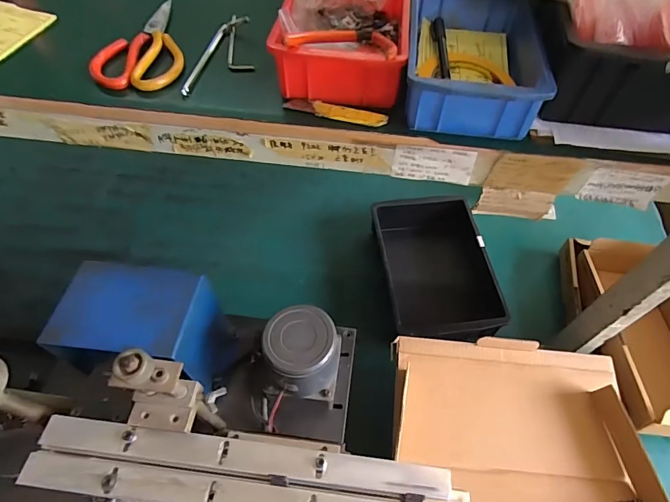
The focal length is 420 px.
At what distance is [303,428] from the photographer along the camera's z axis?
489 millimetres

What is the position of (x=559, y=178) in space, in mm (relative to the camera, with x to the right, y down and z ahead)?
(237, -76, 423)

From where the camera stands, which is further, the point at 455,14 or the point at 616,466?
the point at 616,466

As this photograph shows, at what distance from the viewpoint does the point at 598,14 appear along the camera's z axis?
0.348 meters

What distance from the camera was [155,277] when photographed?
0.473 metres

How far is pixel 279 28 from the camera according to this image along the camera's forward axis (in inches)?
16.00

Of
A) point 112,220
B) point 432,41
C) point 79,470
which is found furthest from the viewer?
point 112,220

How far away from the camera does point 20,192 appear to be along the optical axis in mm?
1033

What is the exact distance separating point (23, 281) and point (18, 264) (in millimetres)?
41

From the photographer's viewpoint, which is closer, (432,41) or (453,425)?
(432,41)

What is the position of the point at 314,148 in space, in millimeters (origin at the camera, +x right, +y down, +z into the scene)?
(-21, -108, 442)

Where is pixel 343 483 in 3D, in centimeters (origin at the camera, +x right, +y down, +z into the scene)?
(0.8, 20.0, 35.8)

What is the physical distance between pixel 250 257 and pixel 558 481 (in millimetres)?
644

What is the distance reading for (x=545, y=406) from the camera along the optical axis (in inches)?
22.59

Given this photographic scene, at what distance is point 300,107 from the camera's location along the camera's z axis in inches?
16.86

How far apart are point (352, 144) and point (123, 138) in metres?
0.249

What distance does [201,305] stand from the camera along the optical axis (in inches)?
18.16

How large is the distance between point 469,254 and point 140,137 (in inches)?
24.05

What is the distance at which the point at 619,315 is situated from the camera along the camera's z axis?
21.37 inches

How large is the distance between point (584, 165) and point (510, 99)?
0.114 meters

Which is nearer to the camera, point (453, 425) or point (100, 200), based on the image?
point (453, 425)

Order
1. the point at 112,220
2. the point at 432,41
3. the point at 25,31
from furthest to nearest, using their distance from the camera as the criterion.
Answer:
the point at 112,220 > the point at 25,31 > the point at 432,41

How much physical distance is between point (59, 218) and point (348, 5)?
78.8cm
